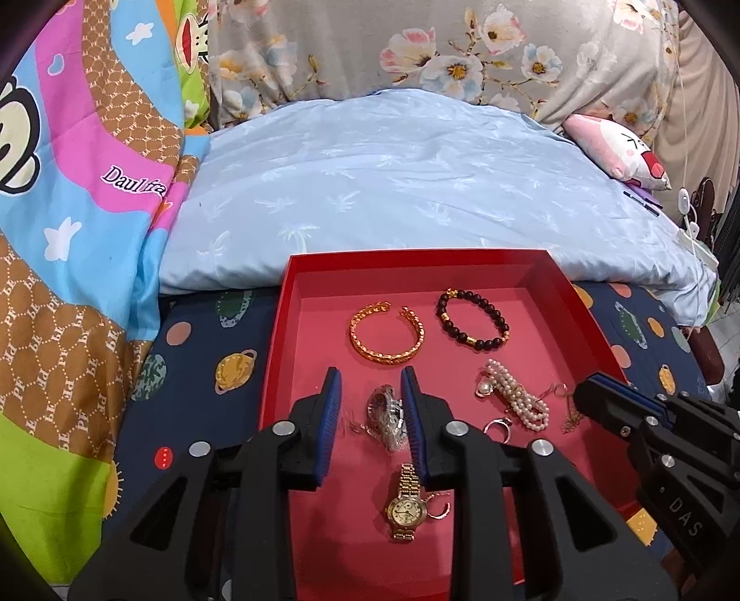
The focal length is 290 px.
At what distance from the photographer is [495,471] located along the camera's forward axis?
0.187ft

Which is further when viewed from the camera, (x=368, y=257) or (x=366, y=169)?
(x=366, y=169)

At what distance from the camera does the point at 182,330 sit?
0.233 m

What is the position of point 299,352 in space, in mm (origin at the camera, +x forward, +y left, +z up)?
(216, 55, -41)

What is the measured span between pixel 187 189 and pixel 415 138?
440 millimetres

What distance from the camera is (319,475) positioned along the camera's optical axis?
67mm

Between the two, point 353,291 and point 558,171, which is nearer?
point 353,291

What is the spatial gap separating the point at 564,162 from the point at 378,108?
55.6 centimetres

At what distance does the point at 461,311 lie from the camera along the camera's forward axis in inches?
9.61

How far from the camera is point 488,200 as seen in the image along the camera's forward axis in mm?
330

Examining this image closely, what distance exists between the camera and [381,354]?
20.6 cm

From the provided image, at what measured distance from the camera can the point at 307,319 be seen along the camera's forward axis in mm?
238

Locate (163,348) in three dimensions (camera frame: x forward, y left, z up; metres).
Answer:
(0.217, 0.197, -0.046)

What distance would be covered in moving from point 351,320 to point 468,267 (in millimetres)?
114

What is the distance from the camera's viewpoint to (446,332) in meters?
0.230

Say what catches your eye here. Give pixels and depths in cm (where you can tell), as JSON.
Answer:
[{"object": "silver ring", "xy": [501, 422]}, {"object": "thin ring", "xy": [440, 504]}, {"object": "gold watch", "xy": [406, 504], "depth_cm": 12.8}, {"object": "pale blue pillow", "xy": [393, 185], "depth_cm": 34.2}, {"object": "dark beaded bracelet", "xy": [473, 319]}, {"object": "red tray", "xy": [561, 302], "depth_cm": 21.5}]

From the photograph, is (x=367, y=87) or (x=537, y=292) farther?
(x=367, y=87)

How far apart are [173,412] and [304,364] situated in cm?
11.9
